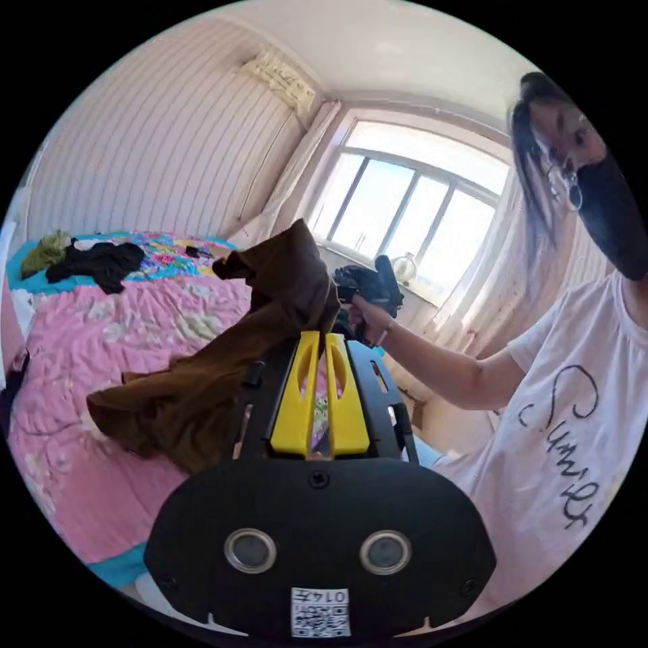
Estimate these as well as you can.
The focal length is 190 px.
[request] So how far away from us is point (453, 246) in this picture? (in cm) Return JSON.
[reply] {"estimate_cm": 151.8}
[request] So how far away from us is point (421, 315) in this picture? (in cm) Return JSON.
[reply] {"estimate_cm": 171.9}
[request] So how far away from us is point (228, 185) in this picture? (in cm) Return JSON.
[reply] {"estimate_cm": 147.8}
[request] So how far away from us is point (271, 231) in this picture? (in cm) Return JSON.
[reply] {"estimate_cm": 205.7}
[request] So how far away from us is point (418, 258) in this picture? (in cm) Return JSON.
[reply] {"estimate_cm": 171.8}
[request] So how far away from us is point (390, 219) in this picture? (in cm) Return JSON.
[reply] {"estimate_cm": 176.0}
